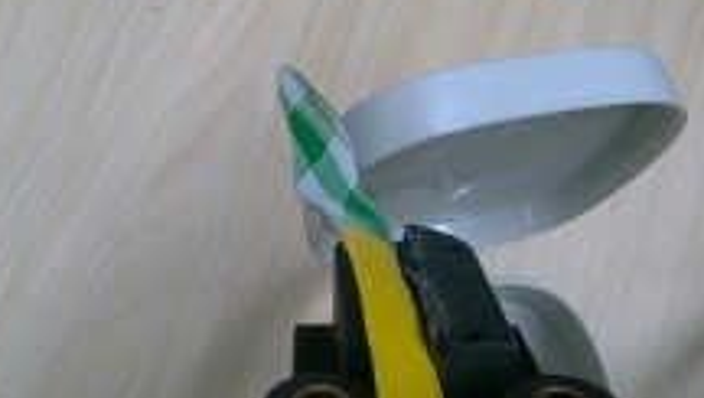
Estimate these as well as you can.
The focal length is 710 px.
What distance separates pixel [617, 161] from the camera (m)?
About 0.159m
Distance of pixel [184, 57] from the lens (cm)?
About 31.3cm
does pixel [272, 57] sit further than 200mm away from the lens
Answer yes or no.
Yes
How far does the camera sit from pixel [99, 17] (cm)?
About 31.3cm
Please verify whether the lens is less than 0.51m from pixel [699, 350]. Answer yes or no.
Yes
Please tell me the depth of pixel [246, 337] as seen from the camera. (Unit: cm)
About 27.6cm
